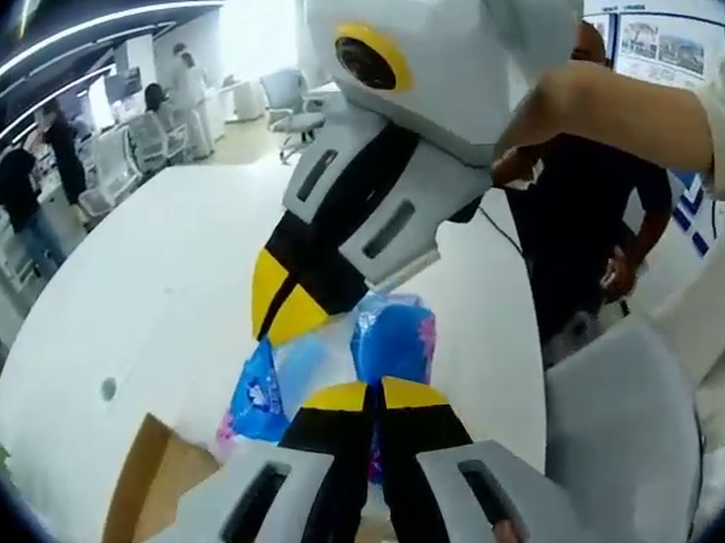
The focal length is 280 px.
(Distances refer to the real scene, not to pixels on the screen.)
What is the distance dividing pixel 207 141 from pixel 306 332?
12.148 ft

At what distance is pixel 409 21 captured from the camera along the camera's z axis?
0.145ft

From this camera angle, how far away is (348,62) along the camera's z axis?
0.063 metres

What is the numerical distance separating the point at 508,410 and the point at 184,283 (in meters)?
0.528

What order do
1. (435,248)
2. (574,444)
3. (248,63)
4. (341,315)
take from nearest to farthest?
(435,248) < (341,315) < (574,444) < (248,63)

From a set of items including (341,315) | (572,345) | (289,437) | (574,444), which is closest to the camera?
(289,437)

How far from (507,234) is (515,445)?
1.282 feet

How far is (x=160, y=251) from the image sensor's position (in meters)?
0.480

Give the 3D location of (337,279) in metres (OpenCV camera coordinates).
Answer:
(-0.010, 0.004, 0.114)

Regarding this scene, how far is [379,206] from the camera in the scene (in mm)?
109

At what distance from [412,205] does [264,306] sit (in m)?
0.083

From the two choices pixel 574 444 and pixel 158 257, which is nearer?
pixel 574 444

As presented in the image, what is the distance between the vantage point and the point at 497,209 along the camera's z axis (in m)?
0.548

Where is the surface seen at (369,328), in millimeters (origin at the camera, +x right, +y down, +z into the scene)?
(3, 26, 124)

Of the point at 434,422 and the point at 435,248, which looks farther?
the point at 435,248

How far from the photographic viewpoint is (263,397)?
0.116 meters

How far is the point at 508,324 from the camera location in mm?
348

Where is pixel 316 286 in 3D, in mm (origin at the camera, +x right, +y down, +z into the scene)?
(-19, 6, 116)

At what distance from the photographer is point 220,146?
10.080ft

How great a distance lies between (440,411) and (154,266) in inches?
22.93

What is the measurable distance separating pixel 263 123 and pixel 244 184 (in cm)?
380.4

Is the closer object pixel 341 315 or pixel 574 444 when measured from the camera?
pixel 341 315

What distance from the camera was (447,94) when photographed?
0.062 metres
